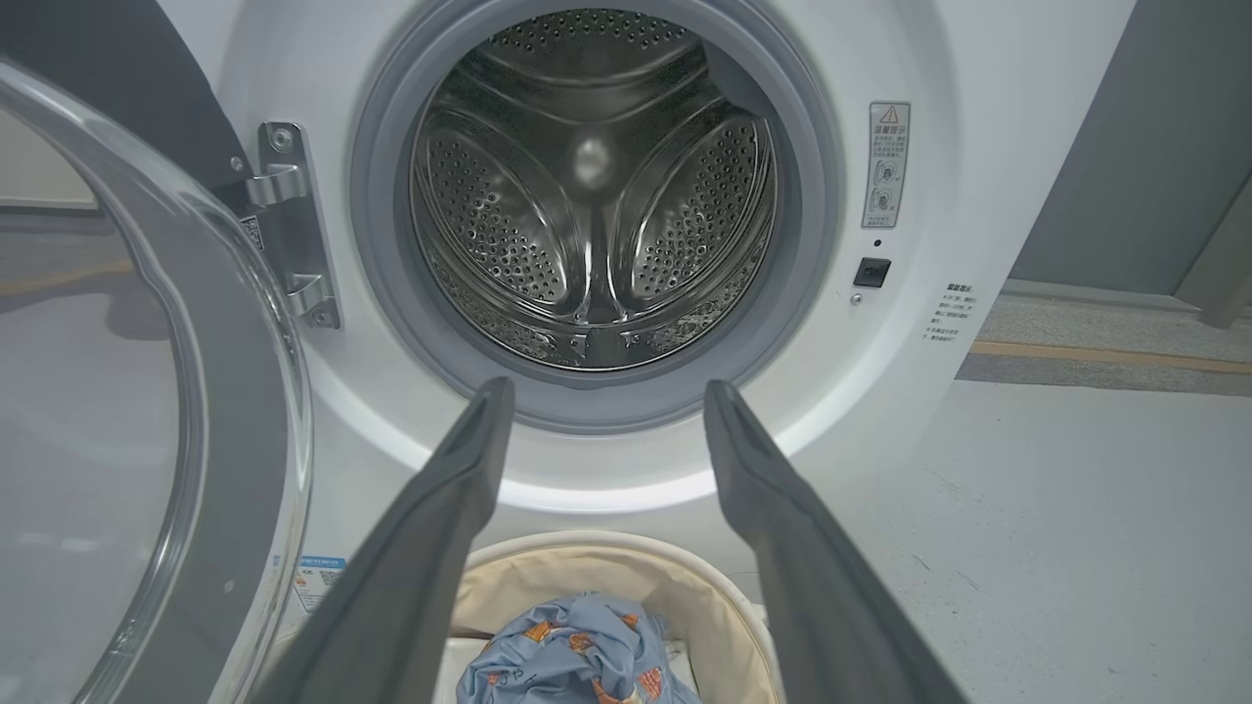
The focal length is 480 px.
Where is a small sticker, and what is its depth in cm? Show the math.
Position in the image: (888, 113)
Edges: (882, 228), (891, 102)
Span in pixels = √((891 - 882)² + (228 - 102)²) = 126 px
True span ≈ 8.0 cm
Depth = focal length × true span / span in pixels = 480 × 8.0 / 126 = 30.5 cm
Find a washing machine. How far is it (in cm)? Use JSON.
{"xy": [619, 201], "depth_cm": 62.9}
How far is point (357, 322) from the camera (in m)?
0.350
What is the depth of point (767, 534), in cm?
7.4
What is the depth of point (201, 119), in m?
0.214
